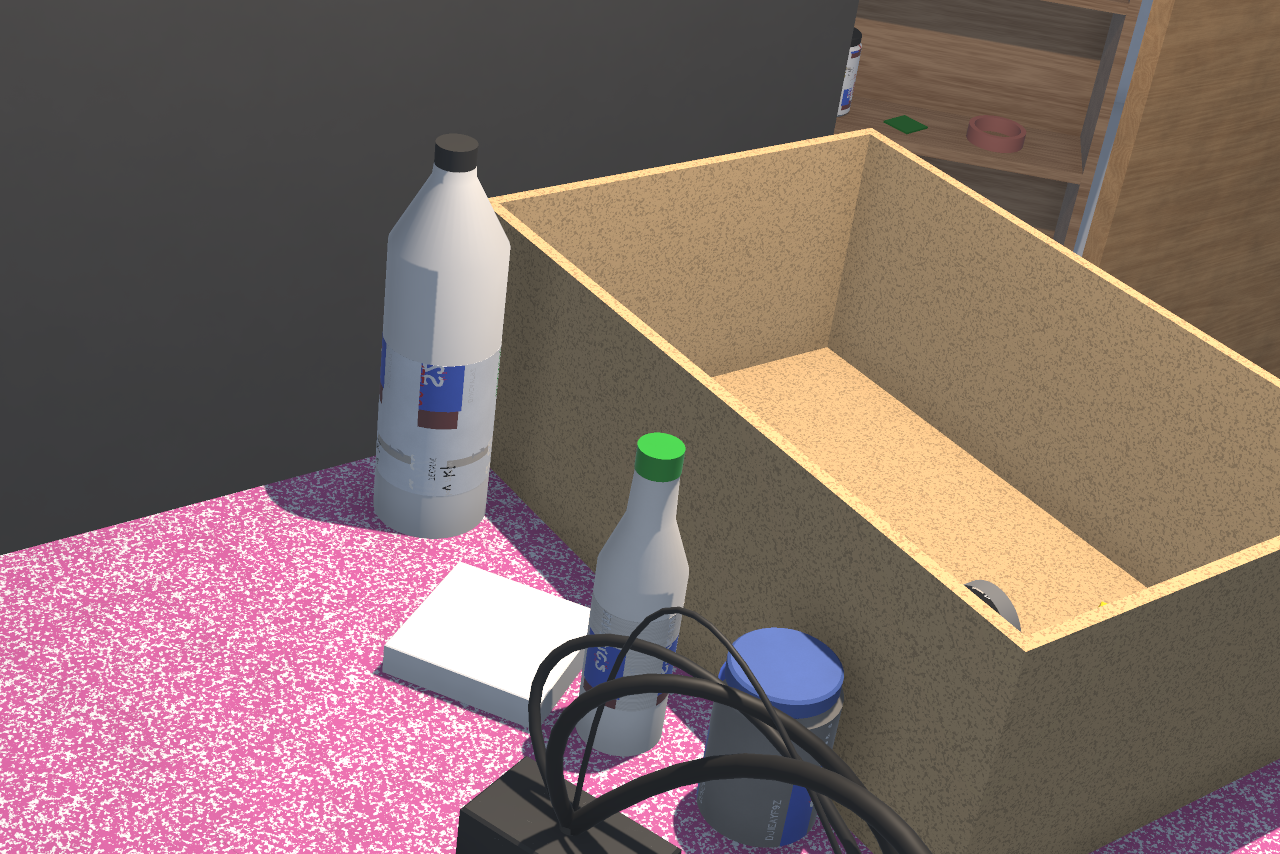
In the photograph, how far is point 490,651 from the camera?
1302 millimetres

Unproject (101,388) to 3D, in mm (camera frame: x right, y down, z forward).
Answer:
(-488, -35, 1709)

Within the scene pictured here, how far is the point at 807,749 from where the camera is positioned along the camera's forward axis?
102.5 centimetres

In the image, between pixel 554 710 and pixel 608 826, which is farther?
pixel 554 710

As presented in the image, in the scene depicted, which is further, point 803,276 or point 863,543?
point 803,276

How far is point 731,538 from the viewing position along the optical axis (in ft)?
4.167

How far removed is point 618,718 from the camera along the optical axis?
1.248 metres

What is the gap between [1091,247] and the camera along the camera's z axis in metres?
2.624

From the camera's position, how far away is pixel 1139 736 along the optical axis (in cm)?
119.5

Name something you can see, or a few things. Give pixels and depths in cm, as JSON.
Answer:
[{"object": "box", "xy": [488, 643], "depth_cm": 130.9}]

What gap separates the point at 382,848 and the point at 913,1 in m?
2.201

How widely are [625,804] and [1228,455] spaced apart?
579mm

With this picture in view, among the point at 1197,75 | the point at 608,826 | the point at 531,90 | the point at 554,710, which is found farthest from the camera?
the point at 1197,75

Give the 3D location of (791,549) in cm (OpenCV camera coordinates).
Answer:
(9.8, 7.9, 121.6)

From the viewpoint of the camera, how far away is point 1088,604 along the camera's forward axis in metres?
1.471

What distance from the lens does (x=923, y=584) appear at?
1.115 metres

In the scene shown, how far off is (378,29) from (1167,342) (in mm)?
744

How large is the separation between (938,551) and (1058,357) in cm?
18.6
